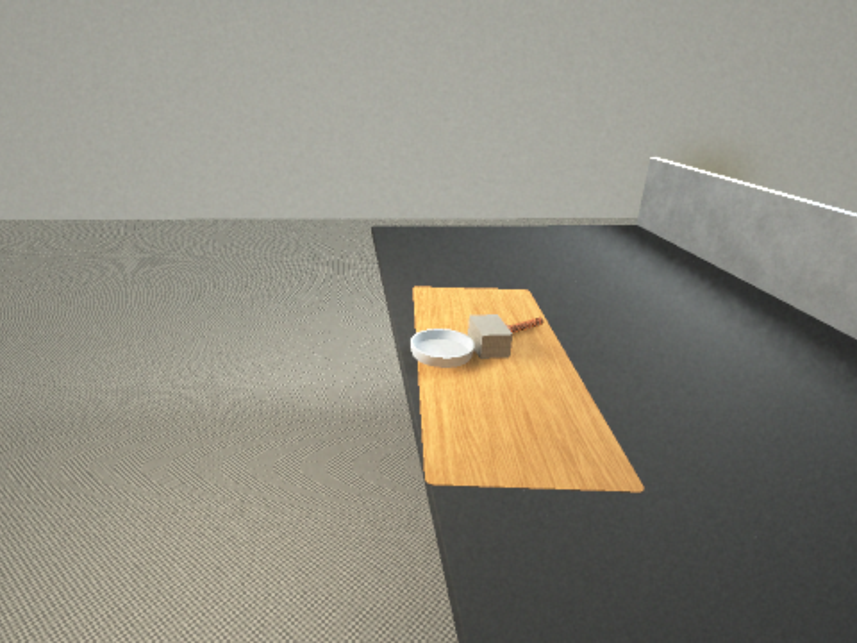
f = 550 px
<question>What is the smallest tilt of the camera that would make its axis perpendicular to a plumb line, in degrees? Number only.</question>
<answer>25</answer>
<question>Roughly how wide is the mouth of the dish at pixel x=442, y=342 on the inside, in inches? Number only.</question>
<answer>4.2</answer>
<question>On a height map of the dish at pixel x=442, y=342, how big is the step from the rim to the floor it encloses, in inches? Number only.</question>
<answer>0.7</answer>
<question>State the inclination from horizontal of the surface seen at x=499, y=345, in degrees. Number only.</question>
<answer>90</answer>
